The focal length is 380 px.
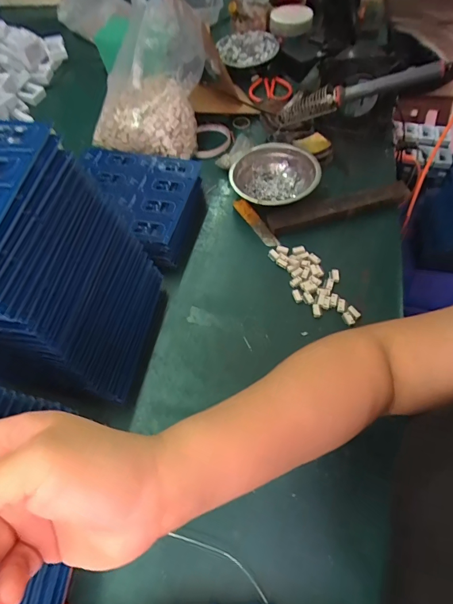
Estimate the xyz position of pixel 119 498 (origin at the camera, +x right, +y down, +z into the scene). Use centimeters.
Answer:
(-4.9, 9.0, 17.2)

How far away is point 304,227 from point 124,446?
40.6cm

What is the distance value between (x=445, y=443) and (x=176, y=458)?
0.16m

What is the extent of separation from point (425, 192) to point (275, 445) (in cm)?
81.7

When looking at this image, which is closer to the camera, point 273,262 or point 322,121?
point 273,262

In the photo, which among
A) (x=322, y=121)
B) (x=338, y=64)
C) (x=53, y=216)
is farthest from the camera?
(x=322, y=121)

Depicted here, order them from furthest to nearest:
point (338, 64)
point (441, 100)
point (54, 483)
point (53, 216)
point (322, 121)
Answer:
point (441, 100) > point (322, 121) > point (338, 64) > point (53, 216) > point (54, 483)

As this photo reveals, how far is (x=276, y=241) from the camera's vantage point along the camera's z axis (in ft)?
1.72

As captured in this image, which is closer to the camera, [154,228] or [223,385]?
[223,385]

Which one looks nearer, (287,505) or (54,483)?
(54,483)

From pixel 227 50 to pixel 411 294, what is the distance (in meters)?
0.69

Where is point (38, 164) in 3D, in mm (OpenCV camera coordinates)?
(-153, -112, 306)

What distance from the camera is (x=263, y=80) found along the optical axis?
2.467ft

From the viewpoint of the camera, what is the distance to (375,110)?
0.58 meters

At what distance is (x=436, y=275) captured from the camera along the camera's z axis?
34.66 inches

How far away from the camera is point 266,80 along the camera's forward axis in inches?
29.33

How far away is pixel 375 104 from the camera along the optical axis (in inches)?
22.13

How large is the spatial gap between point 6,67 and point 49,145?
0.66m

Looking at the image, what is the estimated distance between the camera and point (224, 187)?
60.6cm

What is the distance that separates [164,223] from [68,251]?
175 mm

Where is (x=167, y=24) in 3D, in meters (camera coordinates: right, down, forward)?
(-0.084, -0.394, 0.534)

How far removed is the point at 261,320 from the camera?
1.509 feet

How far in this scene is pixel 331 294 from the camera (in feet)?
1.54
